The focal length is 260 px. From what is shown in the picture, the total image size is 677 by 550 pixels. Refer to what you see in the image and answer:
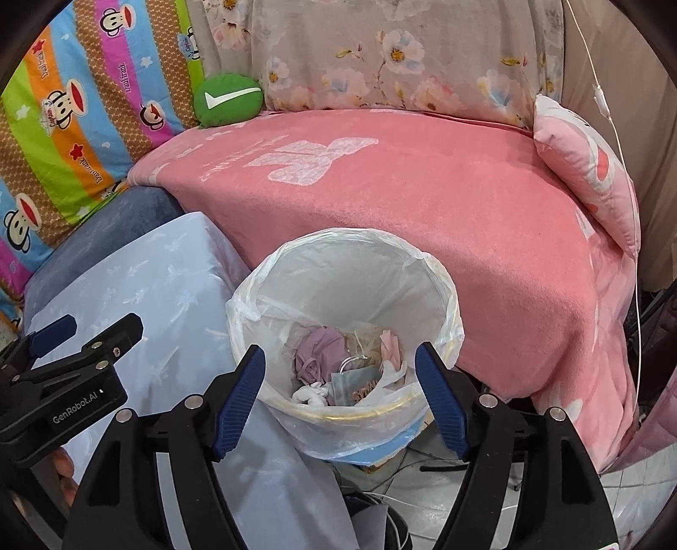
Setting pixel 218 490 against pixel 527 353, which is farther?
pixel 527 353

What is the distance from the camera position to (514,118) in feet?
1.855

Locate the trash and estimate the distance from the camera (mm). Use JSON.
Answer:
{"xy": [339, 372], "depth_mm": 391}

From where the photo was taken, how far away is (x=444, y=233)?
30.1 cm

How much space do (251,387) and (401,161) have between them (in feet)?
1.550

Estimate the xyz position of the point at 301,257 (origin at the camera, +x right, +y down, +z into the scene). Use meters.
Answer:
(-0.053, -0.038, 0.354)

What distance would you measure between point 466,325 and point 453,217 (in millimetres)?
150

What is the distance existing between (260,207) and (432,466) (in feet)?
3.053

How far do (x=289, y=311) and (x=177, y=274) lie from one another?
0.614 feet

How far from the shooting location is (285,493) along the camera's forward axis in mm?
156

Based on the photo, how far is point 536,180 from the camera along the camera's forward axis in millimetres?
379

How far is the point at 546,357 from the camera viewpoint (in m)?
0.266

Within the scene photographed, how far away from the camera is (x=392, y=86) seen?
0.714 meters

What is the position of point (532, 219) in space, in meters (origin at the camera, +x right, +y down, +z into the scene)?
(0.287, -0.097, 0.305)

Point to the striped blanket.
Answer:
(64, 127)

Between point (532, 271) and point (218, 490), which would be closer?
point (218, 490)

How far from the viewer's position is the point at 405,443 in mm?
239

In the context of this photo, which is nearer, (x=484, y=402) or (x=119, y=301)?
(x=484, y=402)

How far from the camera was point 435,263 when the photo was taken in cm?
29.2
